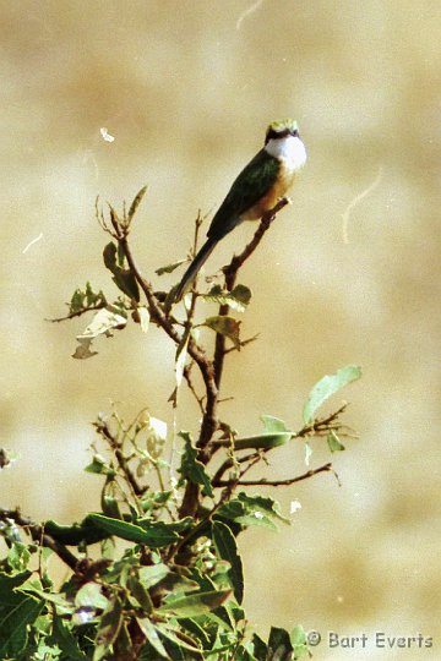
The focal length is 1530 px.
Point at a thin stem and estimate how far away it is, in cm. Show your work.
Location: (277, 481)
Opposite edges: (214, 486), (335, 471)
Span in the image = sqrt((335 - 214)**2 + (486 - 471)**2) = 122 px
Real span ~ 7.7 cm
Depth = focal length * real span / span in the image = 1530 * 7.7 / 122 = 96.6 cm
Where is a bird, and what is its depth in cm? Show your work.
Location: (252, 190)
Opposite edges: (174, 300), (297, 124)
Span in the image = sqrt((297 - 174)**2 + (300 - 124)**2) = 215 px
Real span ~ 17.3 cm
Depth = focal length * real span / span in the image = 1530 * 17.3 / 215 = 123.1 cm
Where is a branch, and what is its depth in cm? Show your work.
Location: (233, 276)
Opposite edges: (216, 383), (282, 197)
Span in the image = sqrt((282 - 216)**2 + (383 - 197)**2) = 197 px
Real span ~ 13.0 cm
Depth = focal length * real span / span in the image = 1530 * 13.0 / 197 = 101.0 cm
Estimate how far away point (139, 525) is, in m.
0.939
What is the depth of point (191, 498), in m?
0.998
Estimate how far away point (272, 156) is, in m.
1.240
